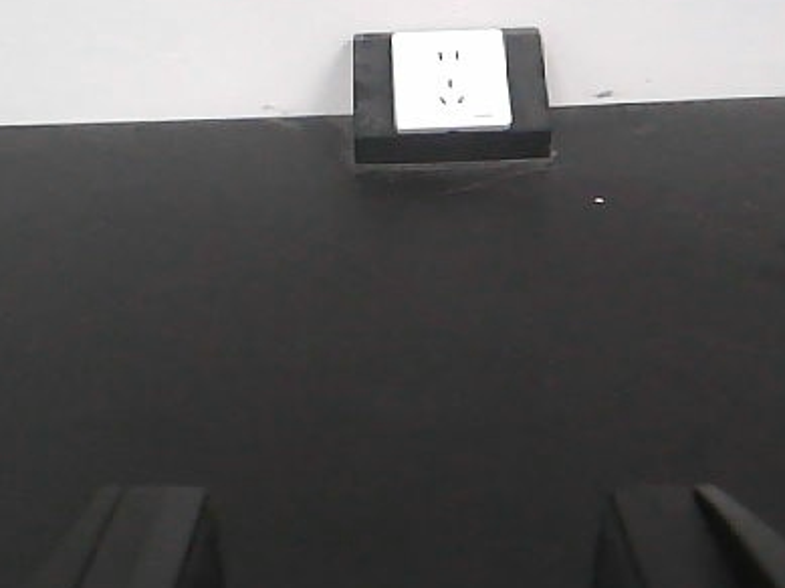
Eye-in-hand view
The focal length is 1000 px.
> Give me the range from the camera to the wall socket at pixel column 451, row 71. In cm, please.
Close to 74.4 cm.
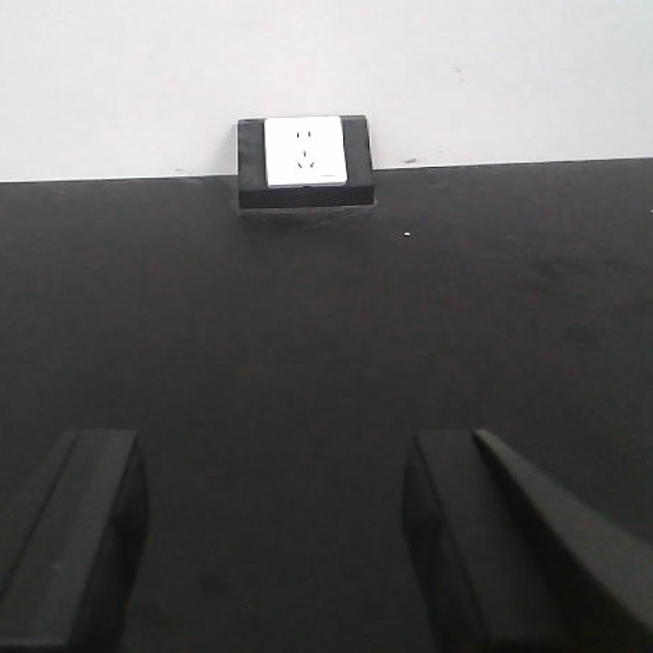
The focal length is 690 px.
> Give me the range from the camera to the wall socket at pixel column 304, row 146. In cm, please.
Close to 74.4 cm.
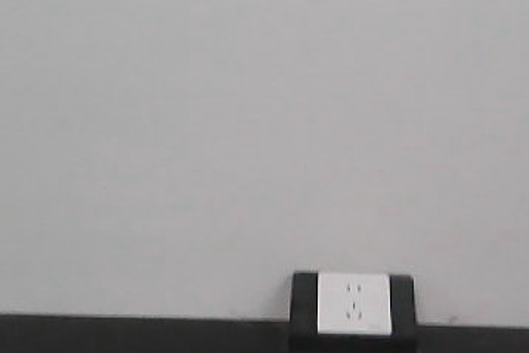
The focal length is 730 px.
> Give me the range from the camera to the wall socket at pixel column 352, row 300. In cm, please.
Close to 84.5 cm.
